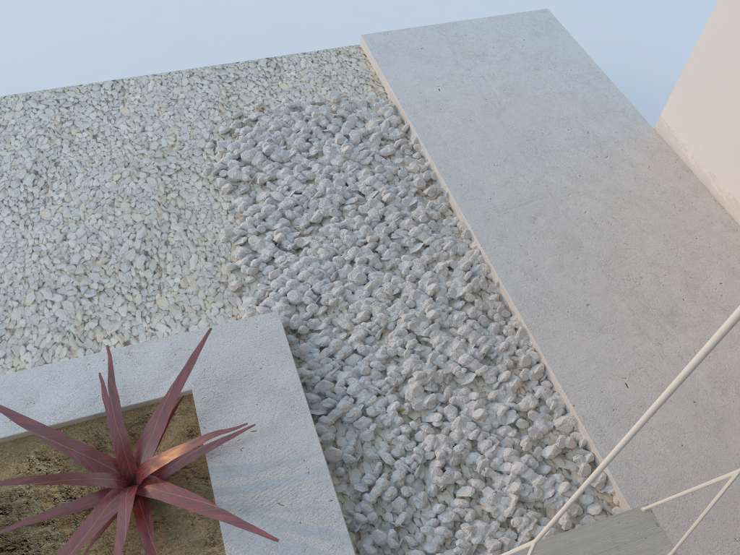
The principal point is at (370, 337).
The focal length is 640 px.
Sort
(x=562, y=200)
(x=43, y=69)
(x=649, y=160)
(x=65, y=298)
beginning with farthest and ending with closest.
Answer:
(x=43, y=69)
(x=649, y=160)
(x=562, y=200)
(x=65, y=298)

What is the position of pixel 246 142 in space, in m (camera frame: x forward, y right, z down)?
(2.78, -0.54, -0.85)

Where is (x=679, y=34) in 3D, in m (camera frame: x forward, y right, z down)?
(4.71, 2.28, -2.24)

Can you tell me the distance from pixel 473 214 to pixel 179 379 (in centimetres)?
135

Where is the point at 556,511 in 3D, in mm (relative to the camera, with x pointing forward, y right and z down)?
(1948, 570, 530)

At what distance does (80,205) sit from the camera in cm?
256

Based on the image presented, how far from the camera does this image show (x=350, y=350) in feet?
7.21

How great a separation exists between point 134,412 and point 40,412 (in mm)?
273

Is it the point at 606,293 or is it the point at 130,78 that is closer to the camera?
the point at 606,293

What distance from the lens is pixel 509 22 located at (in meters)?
3.39

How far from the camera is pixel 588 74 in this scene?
124 inches

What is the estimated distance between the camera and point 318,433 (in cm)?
203

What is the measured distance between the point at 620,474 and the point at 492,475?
0.39m

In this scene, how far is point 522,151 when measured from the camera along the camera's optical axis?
9.20ft

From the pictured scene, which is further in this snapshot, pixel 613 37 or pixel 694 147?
pixel 613 37

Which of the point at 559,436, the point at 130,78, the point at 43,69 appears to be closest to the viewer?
the point at 559,436

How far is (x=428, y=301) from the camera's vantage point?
7.62 feet

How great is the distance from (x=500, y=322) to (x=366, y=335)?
496mm

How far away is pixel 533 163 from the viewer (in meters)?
2.76

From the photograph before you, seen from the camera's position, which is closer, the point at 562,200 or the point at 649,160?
the point at 562,200

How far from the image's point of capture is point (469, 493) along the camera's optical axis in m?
1.93

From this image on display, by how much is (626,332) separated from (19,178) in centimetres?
247

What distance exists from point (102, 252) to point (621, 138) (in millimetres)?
2280
